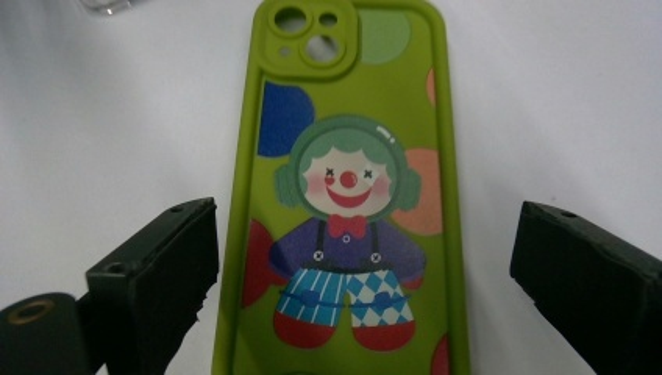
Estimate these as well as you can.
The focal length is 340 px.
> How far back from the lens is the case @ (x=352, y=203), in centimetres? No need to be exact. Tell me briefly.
11 cm from the camera.
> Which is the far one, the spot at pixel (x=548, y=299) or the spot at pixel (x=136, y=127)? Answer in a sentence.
I'd go with the spot at pixel (x=136, y=127).
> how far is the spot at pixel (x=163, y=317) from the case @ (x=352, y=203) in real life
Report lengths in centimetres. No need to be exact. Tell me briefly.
Best guess: 7 cm.
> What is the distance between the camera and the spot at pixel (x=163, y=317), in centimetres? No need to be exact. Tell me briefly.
Close to 7 cm.
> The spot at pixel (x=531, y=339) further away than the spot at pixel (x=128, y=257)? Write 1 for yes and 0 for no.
1
